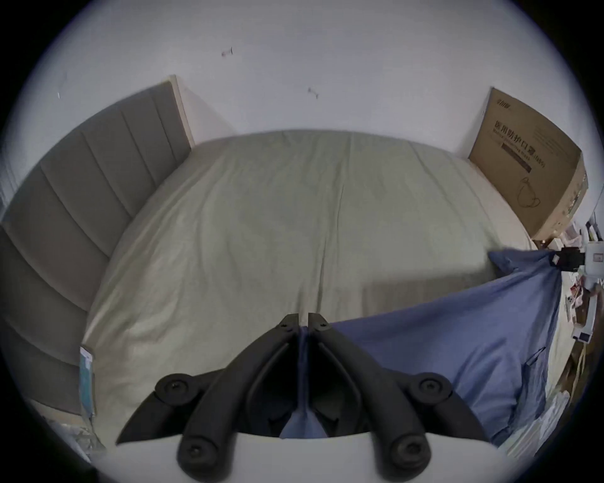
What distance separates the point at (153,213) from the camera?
That's 39.3 centimeters.
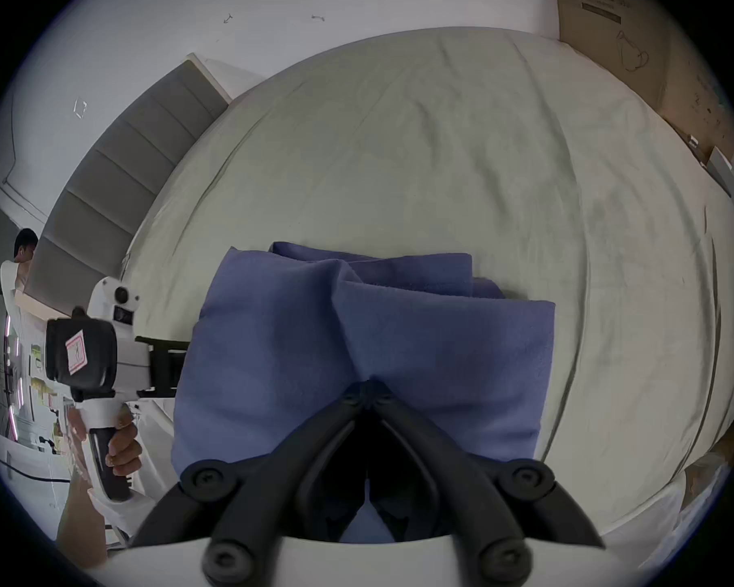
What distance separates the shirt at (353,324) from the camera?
That's 11.7 centimeters.
